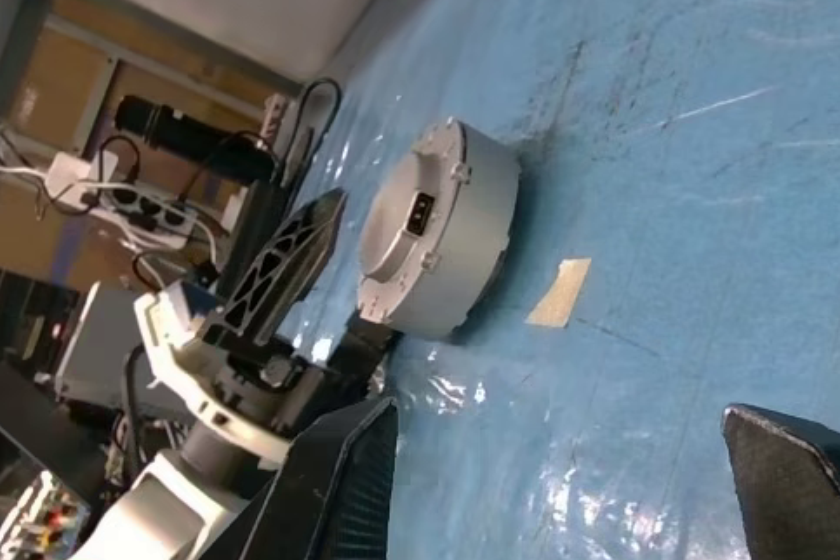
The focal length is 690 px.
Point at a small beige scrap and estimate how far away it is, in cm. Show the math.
Pixel: (553, 310)
Edge pixels: (545, 325), (578, 260)
Size in the image = sqrt((578 - 545)^2 + (325 - 260)^2) = 73 px
Real size ≈ 2.3 cm
Distance = focal length * real size / size in the image = 690 * 2.3 / 73 = 21.7 cm
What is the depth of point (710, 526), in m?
0.143
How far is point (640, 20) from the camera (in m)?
0.234
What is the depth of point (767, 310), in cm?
14.7
